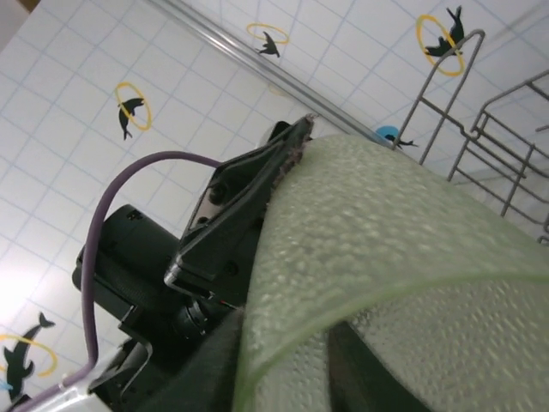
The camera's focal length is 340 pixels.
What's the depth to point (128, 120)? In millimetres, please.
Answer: 726 mm
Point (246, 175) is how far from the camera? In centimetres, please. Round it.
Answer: 16 cm
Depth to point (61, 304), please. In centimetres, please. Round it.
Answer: 70 cm
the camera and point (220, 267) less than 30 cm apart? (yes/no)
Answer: yes
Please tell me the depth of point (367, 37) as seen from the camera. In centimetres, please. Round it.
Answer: 51 cm
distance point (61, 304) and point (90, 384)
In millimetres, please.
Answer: 551 mm
